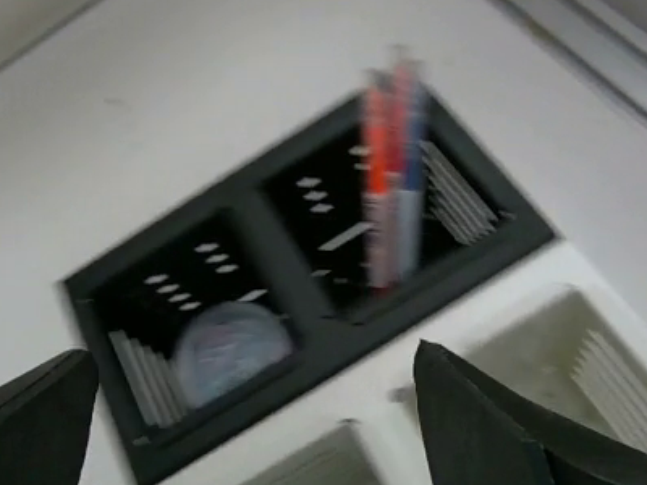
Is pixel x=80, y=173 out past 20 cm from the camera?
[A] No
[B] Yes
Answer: [B]
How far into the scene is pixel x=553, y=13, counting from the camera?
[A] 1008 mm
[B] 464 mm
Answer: [B]
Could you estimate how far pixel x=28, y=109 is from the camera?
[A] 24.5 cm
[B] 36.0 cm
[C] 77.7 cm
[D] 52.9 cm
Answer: [D]
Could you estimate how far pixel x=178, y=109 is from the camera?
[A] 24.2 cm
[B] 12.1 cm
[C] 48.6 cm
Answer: [C]
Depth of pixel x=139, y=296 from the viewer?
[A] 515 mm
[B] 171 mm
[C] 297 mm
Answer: [C]
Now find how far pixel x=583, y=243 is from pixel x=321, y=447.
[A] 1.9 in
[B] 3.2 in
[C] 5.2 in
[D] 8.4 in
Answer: [D]
